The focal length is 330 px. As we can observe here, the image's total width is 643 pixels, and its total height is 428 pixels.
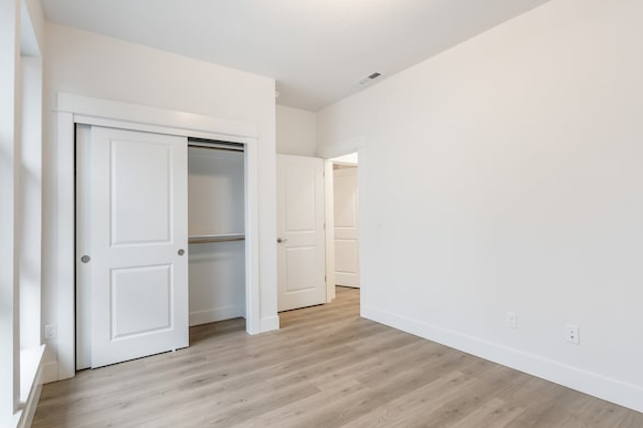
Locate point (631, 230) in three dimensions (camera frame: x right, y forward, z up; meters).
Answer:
(1.93, 2.01, -0.10)

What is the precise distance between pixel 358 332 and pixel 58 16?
3745mm

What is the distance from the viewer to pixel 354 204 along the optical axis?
583cm

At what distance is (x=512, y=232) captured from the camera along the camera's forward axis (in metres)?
2.59

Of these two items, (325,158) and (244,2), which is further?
(325,158)

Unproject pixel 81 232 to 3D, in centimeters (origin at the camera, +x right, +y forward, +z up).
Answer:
(-193, 265, -15)

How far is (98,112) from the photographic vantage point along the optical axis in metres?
2.66

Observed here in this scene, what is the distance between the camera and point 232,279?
4.02 meters

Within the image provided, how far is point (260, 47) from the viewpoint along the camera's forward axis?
2.93 metres

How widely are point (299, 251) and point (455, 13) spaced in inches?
122

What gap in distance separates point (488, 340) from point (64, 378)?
336cm

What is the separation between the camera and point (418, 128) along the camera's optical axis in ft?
10.9

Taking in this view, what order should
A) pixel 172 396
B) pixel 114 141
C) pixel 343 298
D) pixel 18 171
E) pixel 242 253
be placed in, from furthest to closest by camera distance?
1. pixel 343 298
2. pixel 242 253
3. pixel 114 141
4. pixel 172 396
5. pixel 18 171

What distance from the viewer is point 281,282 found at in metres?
4.26

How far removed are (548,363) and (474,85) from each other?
89.6 inches

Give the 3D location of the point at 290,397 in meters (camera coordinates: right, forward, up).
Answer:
(-0.21, 2.19, -1.22)

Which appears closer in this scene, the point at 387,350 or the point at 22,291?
the point at 22,291

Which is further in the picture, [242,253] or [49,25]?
[242,253]

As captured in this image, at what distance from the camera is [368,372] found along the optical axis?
2.54 meters

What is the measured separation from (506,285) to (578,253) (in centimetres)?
57

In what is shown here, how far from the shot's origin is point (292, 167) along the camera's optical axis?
14.3 feet

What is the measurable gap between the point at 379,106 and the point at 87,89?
281 cm

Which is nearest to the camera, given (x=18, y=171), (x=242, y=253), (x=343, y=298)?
(x=18, y=171)
